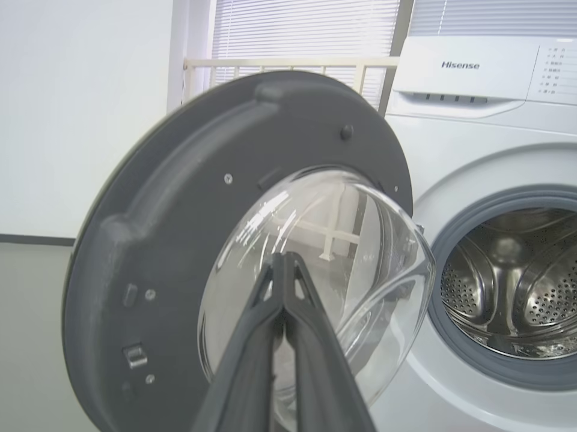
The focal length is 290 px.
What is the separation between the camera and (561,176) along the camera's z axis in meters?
0.418

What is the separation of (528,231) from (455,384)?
467 millimetres

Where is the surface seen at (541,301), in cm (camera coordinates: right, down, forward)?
(66.9, 22.5, 72.4)

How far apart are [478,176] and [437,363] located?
0.363 meters

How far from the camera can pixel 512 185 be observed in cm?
45.7

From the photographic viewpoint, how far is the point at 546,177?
42.9 centimetres

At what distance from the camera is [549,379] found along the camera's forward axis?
1.465 ft

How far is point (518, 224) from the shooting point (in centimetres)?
74.2

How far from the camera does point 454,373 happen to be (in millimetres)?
528

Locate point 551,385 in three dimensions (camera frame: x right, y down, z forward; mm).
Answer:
(441, 284, 445)

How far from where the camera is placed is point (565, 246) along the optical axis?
688 millimetres

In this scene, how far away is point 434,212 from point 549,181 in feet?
0.559

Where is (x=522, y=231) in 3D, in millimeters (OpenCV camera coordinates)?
(617, 40, 741)

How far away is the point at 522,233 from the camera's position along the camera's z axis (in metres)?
0.741

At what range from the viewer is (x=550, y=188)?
42.9cm
